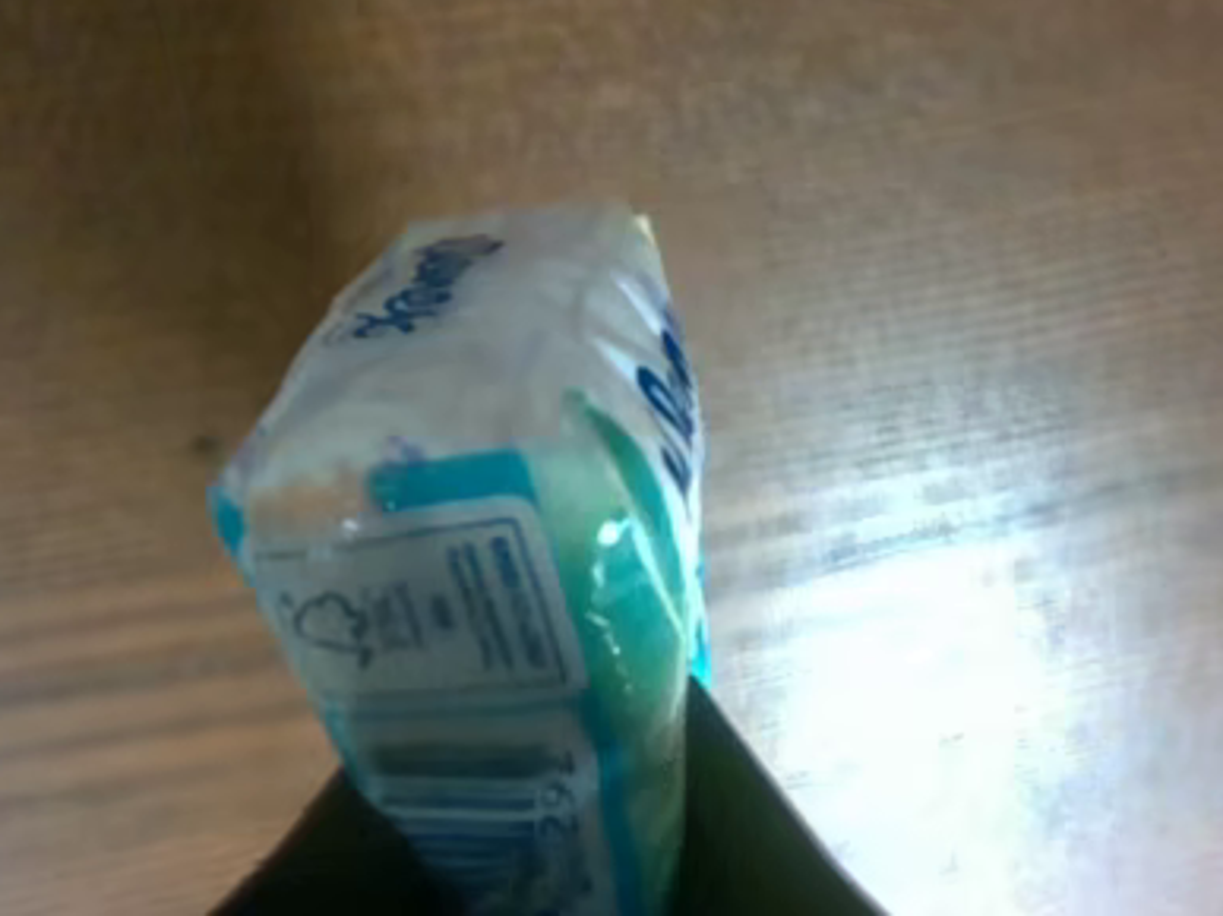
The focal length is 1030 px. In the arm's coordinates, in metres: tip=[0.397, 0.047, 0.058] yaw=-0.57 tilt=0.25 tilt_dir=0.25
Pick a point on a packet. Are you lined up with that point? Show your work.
Packet: pixel (456, 491)
Where the gripper would land: (477, 467)
Gap right in the image ~ -0.010 m
Gap up in the image ~ 0.035 m (as if seen from straight overhead; perspective puts the point's pixel below the landing spot)
Image right, in the arm's axes = (cos(yaw), sin(yaw)) = (cos(-0.57), sin(-0.57)) = (0.842, -0.540)
Image up, in the arm's axes = (-sin(yaw), cos(yaw)) = (0.540, 0.842)
Move = gap right * image right + gap up * image up = -0.010 * (0.842, -0.540) + 0.035 * (0.540, 0.842) = (0.010, 0.035) m
Target = tip + move = (0.397, 0.047) + (0.010, 0.035) = (0.407, 0.082) m
Length of the move = sqrt(0.010**2 + 0.035**2) = 0.036 m
Lined up (within 0.02 m)? 0.036 >= 0.02, so no
